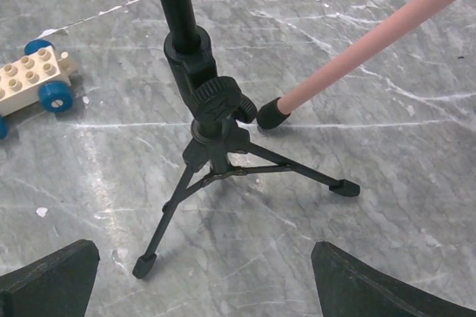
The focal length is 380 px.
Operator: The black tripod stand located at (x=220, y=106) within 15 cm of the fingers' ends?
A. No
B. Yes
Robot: B
